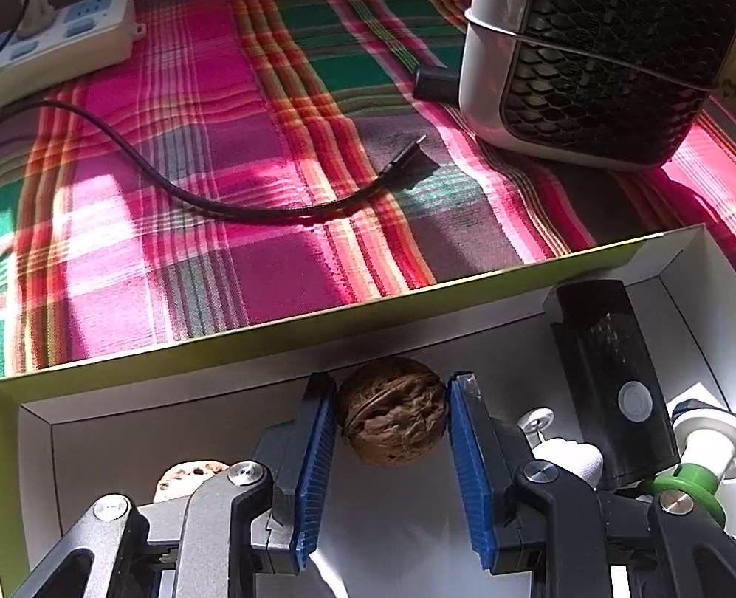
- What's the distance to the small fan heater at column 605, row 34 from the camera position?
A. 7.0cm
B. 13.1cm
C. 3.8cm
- B. 13.1cm
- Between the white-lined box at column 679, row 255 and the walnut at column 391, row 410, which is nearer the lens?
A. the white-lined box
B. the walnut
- B. the walnut
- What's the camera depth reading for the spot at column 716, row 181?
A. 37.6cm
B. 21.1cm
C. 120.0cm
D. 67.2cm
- B. 21.1cm
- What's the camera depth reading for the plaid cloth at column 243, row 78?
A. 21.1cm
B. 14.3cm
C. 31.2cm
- A. 21.1cm
